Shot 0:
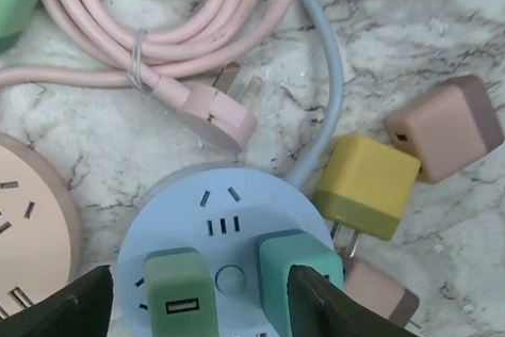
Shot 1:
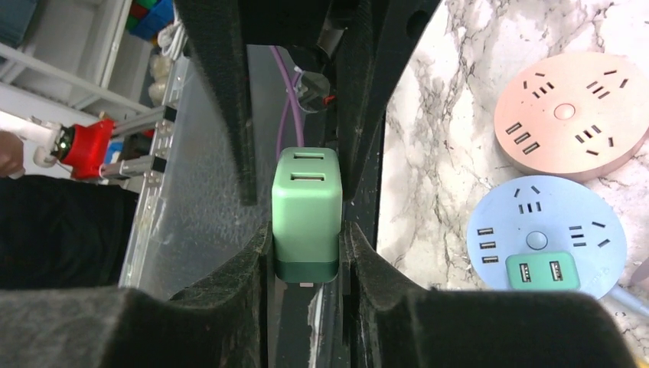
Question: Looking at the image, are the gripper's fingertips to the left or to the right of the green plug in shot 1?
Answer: Left

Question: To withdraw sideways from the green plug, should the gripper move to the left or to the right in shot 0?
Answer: Right

